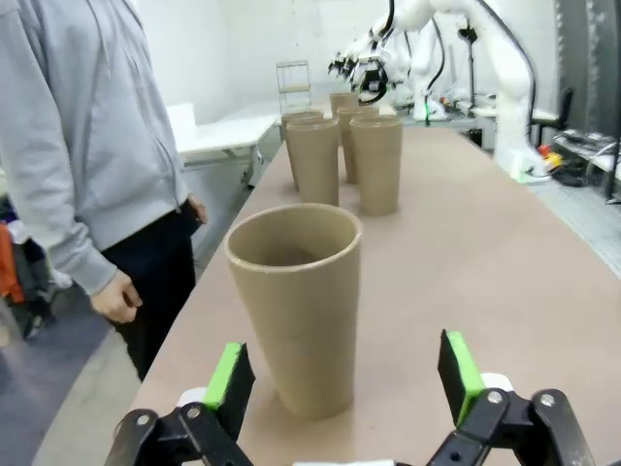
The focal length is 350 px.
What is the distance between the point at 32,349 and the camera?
5.159 feet

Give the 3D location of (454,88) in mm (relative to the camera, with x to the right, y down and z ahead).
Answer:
(1303, -1372, 2819)

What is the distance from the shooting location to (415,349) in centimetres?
32.8

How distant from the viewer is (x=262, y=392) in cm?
30.1

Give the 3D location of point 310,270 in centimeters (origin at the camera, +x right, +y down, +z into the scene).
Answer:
(0.0, 1.6, 18.9)

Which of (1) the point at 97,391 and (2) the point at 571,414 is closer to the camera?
(2) the point at 571,414

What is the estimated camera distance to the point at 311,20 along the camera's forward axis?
10.379 feet

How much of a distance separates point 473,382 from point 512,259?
417 millimetres

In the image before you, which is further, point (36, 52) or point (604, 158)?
point (604, 158)

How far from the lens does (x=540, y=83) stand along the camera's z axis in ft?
11.183

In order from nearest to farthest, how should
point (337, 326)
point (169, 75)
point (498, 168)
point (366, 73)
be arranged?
point (337, 326)
point (498, 168)
point (366, 73)
point (169, 75)

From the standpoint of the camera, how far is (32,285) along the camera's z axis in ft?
4.810

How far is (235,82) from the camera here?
3.417 metres

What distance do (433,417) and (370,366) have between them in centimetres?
8.2

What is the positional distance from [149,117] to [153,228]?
0.218 meters

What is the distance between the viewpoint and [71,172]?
50.1 cm

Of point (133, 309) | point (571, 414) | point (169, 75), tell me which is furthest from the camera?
point (169, 75)

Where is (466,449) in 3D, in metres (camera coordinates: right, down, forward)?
(0.035, 0.047, 0.065)

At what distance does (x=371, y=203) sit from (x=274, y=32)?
11.123ft

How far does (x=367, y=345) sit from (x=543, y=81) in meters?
4.662

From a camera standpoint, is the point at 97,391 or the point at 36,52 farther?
the point at 97,391

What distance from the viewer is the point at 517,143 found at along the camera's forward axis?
979 millimetres

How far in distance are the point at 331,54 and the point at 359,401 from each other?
12.156 ft
